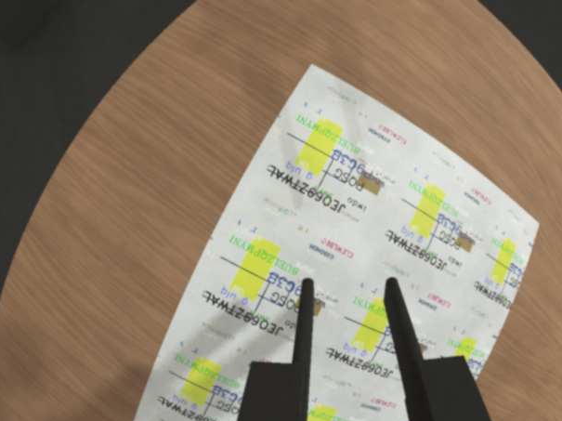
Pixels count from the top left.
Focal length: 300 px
| the spot at pixel (184, 13) left-right relation to gripper | left |
| sideways offset of the spot at pixel (492, 102) from fingertips | 0.118 metres to the right |
| nearest to gripper (the sheet of paper at (347, 233) | the spot at pixel (117, 266)) | the sheet of paper at (347, 233) |
| forward reach from the fingertips to the spot at pixel (184, 13) | 0.084 metres |
